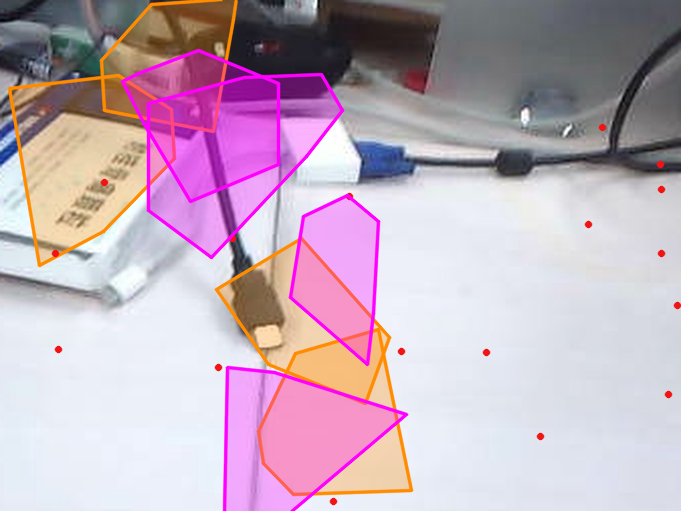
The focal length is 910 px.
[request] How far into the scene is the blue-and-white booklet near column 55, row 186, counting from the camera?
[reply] 450mm, roughly.
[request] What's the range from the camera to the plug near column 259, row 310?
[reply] That's 404mm.
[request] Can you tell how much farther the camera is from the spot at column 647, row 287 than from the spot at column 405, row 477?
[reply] Approximately 152mm.
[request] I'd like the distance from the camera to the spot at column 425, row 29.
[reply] Roughly 702mm from the viewpoint.
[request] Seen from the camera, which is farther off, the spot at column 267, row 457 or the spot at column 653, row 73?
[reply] The spot at column 653, row 73.
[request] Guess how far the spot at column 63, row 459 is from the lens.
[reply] 327mm from the camera.
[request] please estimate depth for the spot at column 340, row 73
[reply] About 640mm.
